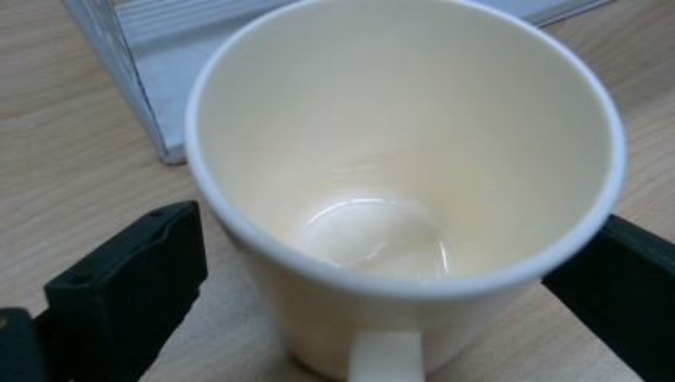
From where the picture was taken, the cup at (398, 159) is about 0.13 metres away.
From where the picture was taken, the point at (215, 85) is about 0.08 metres away.
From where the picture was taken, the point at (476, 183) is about 0.11 metres away.
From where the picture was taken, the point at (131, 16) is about 0.23 metres away.
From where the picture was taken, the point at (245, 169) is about 0.09 metres away.
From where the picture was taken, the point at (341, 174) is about 0.14 metres away.
